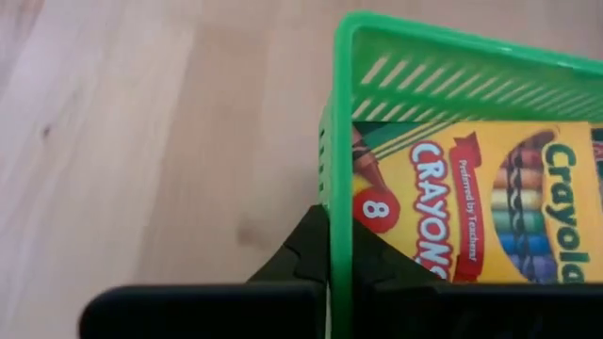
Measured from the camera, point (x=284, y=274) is 6.1 cm away.
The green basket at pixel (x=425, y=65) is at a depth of 11.1 cm.
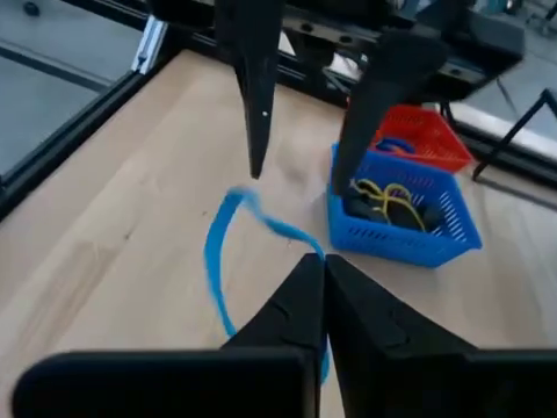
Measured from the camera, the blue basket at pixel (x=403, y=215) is 39.8 cm away.
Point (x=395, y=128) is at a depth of 54.3 cm.
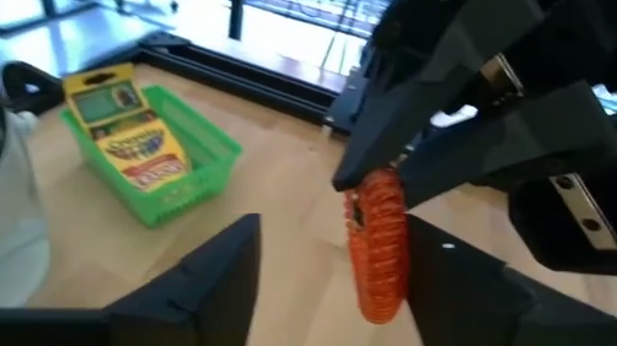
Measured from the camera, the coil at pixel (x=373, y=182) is 10.8 cm away.
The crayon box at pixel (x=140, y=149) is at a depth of 38.3 cm.
